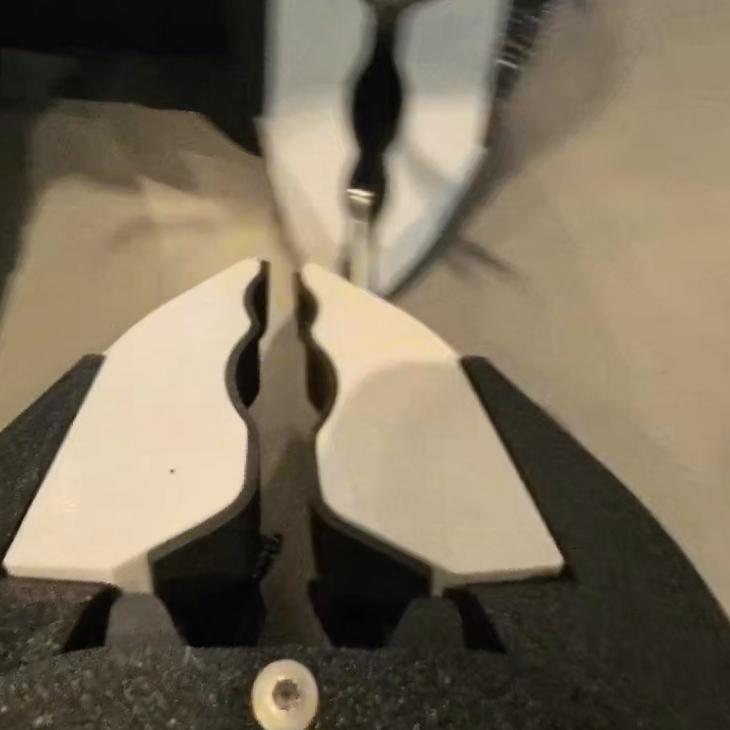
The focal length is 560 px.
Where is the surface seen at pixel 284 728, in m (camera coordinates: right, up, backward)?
(-0.008, -0.032, -0.054)

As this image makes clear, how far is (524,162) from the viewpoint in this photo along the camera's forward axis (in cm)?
21.7

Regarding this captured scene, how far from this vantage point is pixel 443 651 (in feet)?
0.20

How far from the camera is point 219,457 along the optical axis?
0.247 ft

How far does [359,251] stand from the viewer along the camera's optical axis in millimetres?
159

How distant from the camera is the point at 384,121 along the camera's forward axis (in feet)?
0.61

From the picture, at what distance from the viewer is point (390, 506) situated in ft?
0.24

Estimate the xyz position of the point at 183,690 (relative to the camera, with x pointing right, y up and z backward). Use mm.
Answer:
(-16, -28, -50)

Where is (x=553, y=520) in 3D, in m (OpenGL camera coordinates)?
(0.022, -0.018, -0.074)

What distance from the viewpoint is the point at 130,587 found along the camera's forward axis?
0.06 m

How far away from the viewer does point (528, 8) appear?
15.2 cm

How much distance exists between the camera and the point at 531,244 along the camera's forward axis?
0.20 m
